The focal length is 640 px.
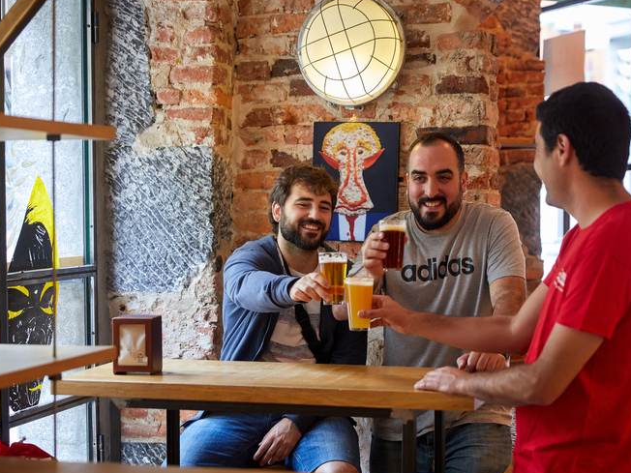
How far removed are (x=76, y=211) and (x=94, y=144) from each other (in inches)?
12.0

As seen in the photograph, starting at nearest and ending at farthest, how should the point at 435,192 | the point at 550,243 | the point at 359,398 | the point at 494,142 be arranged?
the point at 359,398, the point at 435,192, the point at 494,142, the point at 550,243

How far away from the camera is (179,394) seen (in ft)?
5.53

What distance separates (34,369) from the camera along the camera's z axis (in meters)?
1.14

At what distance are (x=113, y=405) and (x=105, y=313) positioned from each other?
105cm

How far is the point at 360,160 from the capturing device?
8.81 feet

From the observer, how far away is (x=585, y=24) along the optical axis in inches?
235

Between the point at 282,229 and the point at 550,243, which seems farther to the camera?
the point at 550,243

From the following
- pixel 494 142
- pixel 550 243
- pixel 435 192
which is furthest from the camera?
pixel 550 243

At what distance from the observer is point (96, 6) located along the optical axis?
8.83 ft

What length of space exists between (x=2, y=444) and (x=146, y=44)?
1.76m

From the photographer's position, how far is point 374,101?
8.83 feet

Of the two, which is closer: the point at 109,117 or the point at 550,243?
the point at 109,117

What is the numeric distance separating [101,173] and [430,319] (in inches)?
63.8

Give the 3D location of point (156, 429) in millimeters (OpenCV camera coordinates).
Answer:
(-684, 832, 2759)

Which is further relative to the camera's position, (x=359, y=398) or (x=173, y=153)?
(x=173, y=153)

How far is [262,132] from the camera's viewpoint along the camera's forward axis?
2845 mm

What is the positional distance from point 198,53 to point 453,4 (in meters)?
1.07

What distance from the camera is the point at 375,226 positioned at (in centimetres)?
248

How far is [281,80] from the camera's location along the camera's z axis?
2.81 m

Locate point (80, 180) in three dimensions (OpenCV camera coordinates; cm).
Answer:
(-98, -23, 269)

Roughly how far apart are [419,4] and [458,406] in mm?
1739

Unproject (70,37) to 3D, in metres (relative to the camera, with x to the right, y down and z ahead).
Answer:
(-0.99, -0.81, 2.61)
